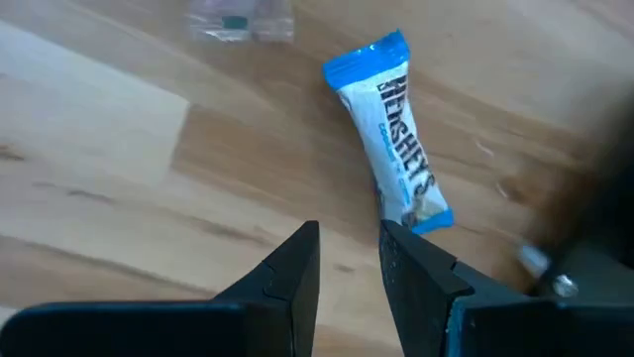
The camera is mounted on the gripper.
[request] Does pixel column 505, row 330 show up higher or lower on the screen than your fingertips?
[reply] lower
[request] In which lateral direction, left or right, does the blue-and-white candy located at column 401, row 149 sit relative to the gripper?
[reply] right
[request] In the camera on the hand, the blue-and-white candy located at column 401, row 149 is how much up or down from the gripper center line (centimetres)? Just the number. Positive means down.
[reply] -2.0
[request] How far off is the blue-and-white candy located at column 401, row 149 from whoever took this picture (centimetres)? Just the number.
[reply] 13.4
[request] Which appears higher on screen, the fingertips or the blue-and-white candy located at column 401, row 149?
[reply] the blue-and-white candy located at column 401, row 149
